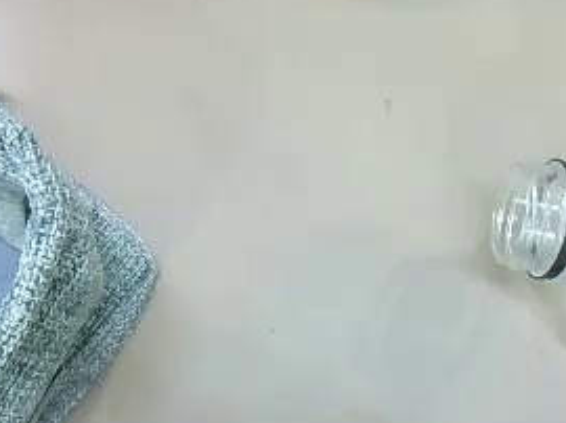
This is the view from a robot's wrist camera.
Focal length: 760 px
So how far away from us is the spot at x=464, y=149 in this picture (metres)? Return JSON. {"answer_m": 0.294}
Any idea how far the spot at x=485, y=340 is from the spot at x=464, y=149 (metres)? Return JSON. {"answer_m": 0.076}
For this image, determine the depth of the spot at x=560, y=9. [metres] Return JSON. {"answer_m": 0.317}
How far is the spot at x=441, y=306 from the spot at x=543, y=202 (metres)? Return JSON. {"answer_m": 0.062}
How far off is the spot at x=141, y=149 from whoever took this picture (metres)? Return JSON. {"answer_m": 0.282}
